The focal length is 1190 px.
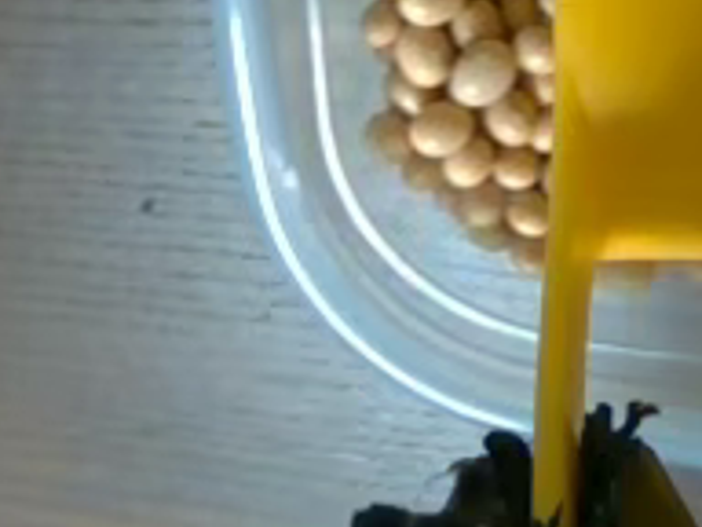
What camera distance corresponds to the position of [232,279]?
0.814 ft

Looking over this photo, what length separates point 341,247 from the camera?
14.2cm

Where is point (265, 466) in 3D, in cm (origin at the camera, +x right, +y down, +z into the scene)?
(-1.8, 4.5, 28.0)

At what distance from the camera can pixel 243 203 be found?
0.23m

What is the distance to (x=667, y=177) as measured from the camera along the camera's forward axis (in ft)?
0.35

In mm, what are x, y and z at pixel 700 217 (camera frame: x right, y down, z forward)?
(33, -4, 108)

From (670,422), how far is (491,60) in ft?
0.16

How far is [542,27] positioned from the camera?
138 millimetres

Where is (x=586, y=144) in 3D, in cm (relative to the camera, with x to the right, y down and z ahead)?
(2.2, -1.1, 10.7)

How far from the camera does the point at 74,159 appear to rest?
23.9cm

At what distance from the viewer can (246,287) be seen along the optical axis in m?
0.25

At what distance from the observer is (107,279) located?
10.13 inches

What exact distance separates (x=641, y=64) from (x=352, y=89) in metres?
0.04

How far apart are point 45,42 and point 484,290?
11.2cm

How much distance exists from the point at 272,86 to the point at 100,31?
9.9 centimetres

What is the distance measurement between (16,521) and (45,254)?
0.09 m

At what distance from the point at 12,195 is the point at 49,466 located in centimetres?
7.9

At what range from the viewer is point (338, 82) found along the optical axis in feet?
0.45

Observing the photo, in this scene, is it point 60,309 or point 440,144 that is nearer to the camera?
point 440,144
